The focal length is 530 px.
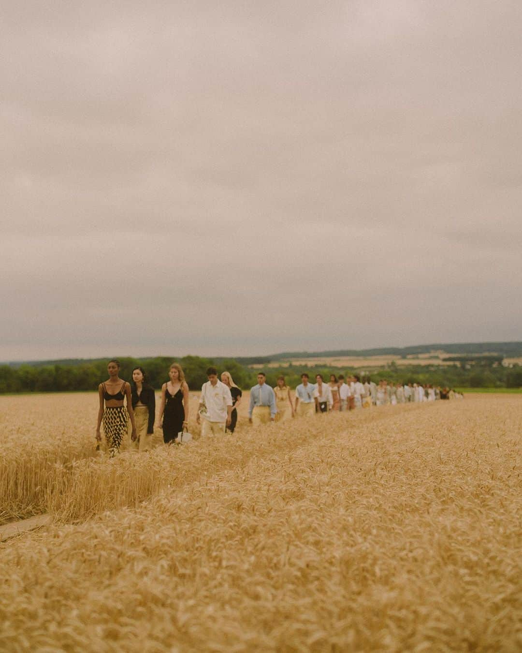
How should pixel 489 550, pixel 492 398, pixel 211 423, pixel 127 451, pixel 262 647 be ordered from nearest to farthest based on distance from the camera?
pixel 262 647 < pixel 489 550 < pixel 127 451 < pixel 211 423 < pixel 492 398

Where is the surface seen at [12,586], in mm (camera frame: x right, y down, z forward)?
(-1836, 1925, 3934)

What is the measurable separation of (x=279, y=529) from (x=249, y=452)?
578 cm

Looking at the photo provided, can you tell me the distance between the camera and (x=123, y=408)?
11.1 meters

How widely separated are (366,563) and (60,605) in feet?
7.32

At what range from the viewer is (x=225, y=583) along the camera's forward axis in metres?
3.69

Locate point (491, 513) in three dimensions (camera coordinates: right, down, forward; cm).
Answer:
(218, 176, 501)

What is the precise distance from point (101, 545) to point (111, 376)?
21.2 ft

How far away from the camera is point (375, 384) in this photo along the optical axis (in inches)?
1357

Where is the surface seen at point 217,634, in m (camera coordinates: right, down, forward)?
(-0.25, 1.78, 3.07)

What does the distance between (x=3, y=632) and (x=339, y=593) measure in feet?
7.05

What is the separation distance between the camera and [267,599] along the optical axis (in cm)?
345

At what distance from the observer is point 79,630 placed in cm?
326

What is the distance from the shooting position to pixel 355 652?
9.68 feet

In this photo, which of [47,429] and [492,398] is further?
[492,398]

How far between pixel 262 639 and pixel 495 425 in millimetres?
13583

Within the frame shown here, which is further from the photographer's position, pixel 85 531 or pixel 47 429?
pixel 47 429

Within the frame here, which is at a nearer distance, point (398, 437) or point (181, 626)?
point (181, 626)

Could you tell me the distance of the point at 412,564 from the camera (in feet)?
12.8

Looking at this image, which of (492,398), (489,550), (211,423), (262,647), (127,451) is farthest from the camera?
(492,398)

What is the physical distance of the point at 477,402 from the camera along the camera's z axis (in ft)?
141

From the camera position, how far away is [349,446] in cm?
969

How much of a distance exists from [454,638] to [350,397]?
24568mm
